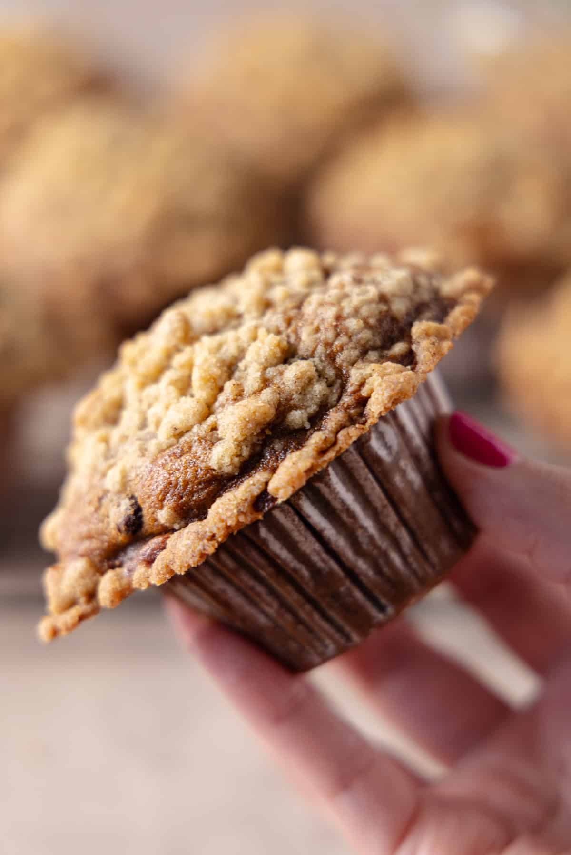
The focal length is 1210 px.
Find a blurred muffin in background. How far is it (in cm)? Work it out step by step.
Location: (290, 88)
Endpoints: (174, 103), (403, 76)
Span in the image = √((403 − 174)² + (103 − 76)²) = 231 px
Real span ≈ 7.5 cm
Depth = focal length × real span ÷ span in the image = 1210 × 7.5 ÷ 231 = 39.3 cm
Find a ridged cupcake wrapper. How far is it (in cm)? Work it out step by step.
Location: (340, 544)
Endpoints: (238, 629), (448, 410)
Span in the image = √((448 − 238)² + (629 − 410)²) = 303 px
Real span ≈ 5.0 cm
Depth = focal length × real span ÷ span in the image = 1210 × 5.0 ÷ 303 = 20.0 cm
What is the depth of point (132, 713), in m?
0.30
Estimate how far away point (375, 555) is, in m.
0.20
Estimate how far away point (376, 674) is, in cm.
26.8
